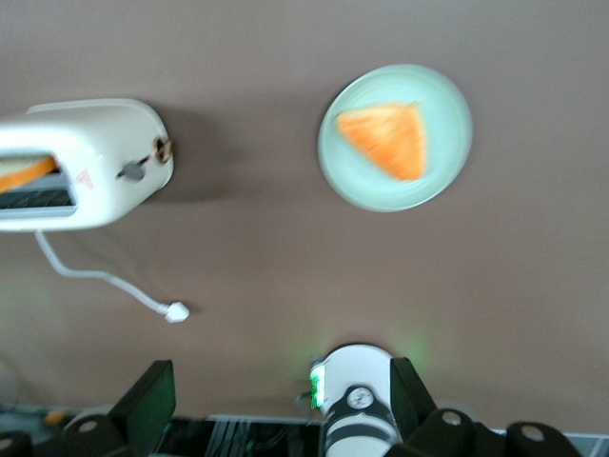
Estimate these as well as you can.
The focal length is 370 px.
Question: Looking at the gripper, is the toaster at (95, 157) off to its left or its right?
Answer: The toaster at (95, 157)? left.

Question: how far do the fingers have to go forward to get to the toaster at (95, 157)
A rough figure will do.
Answer: Around 265 mm forward.

Question: Operator here: in the gripper camera, should I jog up or down to aim at the toaster at (95, 157)?
Answer: Up from the camera's view.

